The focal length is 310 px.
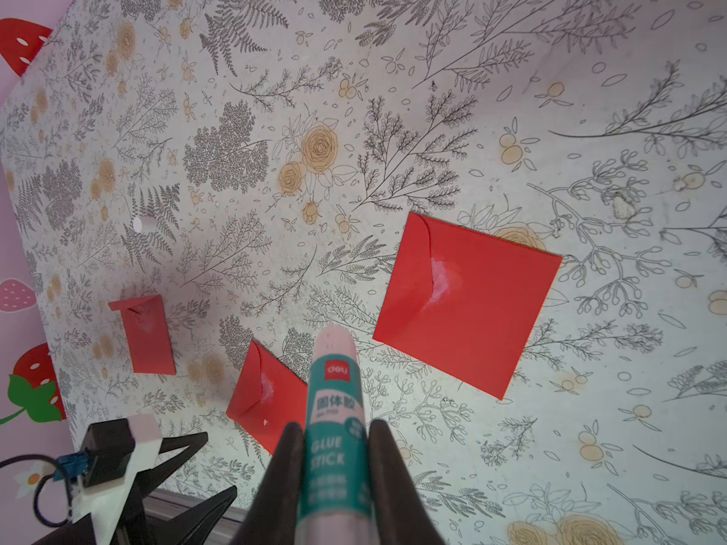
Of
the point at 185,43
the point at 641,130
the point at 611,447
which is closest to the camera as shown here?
the point at 641,130

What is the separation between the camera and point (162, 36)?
34.1cm

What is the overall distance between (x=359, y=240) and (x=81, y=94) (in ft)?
1.660

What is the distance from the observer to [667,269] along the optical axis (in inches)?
8.10

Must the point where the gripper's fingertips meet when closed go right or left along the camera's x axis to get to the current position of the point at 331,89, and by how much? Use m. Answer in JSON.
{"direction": "left", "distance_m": 0.021}

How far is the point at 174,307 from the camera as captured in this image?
402 mm

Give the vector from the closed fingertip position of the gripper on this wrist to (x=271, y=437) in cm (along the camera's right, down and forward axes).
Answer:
(-10.3, 13.5, 26.5)

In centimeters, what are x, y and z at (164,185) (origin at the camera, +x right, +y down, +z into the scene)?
(-26.3, -10.7, 37.7)

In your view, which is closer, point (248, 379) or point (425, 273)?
point (425, 273)

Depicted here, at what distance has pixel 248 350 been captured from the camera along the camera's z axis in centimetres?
35.7

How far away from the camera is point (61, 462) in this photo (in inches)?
9.06

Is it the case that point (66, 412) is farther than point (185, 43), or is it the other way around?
point (66, 412)

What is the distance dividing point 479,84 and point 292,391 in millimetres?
319

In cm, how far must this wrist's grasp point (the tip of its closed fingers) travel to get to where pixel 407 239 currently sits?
18.8

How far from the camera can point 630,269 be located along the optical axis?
0.696 ft

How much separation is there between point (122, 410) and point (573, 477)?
0.636 m

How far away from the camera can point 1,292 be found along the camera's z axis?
1.888 feet

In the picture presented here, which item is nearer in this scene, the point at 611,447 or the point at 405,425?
the point at 611,447

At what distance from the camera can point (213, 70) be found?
319 millimetres

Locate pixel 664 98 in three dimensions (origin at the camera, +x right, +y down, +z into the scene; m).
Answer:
(0.174, -0.095, 0.195)

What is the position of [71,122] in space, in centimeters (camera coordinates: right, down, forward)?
(-47.3, -22.6, 44.4)

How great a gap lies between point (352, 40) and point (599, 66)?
177mm

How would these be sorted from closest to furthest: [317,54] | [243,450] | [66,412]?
[317,54], [243,450], [66,412]

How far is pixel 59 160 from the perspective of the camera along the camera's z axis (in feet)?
1.553

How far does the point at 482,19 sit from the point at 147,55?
392 mm

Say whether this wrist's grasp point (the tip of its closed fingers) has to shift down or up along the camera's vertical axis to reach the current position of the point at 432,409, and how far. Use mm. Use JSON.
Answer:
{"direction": "down", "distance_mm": 63}

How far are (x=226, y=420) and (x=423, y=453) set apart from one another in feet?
0.848
